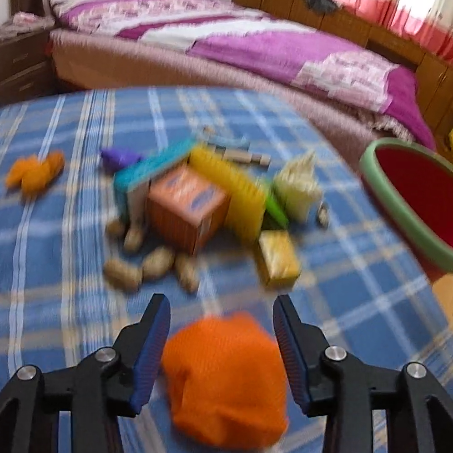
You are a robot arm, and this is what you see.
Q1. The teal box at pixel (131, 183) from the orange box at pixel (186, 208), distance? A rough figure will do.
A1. 5 centimeters or so.

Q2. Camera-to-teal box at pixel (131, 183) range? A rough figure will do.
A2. It's about 20 centimeters away.

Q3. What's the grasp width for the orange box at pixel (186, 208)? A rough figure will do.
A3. I'd put it at 6 centimeters.

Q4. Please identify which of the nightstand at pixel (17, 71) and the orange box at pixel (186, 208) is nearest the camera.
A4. It looks like the orange box is nearer.

